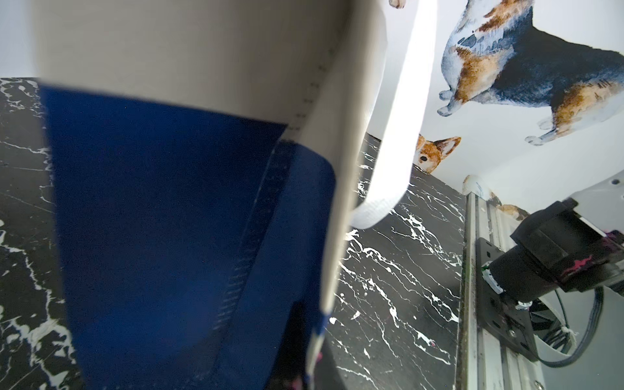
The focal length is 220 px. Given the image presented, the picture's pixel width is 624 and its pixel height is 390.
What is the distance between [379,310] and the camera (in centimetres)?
26.6

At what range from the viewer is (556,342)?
33.5cm

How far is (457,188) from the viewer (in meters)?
0.625

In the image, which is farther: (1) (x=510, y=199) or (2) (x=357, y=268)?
(1) (x=510, y=199)

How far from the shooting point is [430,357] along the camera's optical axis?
0.817 feet

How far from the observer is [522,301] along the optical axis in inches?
12.98

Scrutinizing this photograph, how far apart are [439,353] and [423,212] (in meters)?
0.251

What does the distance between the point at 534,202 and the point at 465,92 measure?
30.1 centimetres

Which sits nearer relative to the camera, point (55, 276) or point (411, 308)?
point (55, 276)

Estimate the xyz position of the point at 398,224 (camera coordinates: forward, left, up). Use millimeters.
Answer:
(395, -153, -49)

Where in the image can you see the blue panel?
(161,219)

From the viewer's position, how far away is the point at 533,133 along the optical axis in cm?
49.9

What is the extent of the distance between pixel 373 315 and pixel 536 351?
9.05 inches

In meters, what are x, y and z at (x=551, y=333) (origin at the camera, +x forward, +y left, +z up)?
(0.348, -0.364, -0.197)

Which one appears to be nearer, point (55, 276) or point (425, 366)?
point (55, 276)

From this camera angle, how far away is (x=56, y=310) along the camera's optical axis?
0.163m

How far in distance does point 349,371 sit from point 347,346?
1.9 centimetres

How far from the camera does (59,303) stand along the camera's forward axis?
167 millimetres
